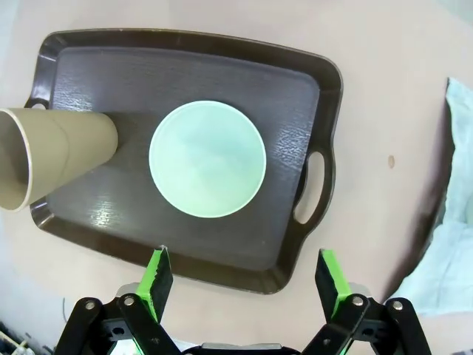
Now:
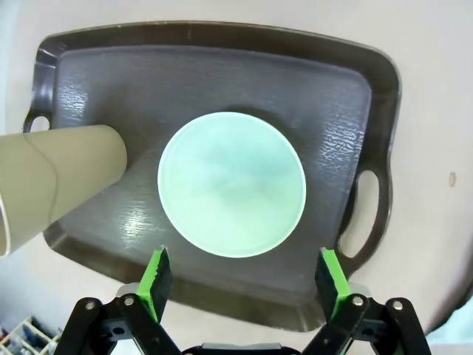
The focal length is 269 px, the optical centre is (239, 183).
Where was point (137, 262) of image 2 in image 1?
[121, 237]
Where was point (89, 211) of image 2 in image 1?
[78, 190]
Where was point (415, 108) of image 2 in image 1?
[356, 104]
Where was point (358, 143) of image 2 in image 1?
[307, 131]
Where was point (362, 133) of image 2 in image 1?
[311, 123]
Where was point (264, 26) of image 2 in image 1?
[238, 38]
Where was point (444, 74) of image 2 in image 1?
[382, 77]
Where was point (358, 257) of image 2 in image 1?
[308, 223]
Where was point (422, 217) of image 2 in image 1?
[365, 193]
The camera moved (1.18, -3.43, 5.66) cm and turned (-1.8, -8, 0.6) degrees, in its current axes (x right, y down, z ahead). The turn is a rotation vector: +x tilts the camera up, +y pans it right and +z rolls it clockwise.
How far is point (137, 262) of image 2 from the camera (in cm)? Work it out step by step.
Same point in image 1: (121, 237)
Lens distortion: too large to triangulate
Depth by eye ≈ 30.9 cm
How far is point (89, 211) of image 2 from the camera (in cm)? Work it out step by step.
Same point in image 1: (78, 190)
Lens distortion: too large to triangulate
Depth by eye ≈ 30.2 cm
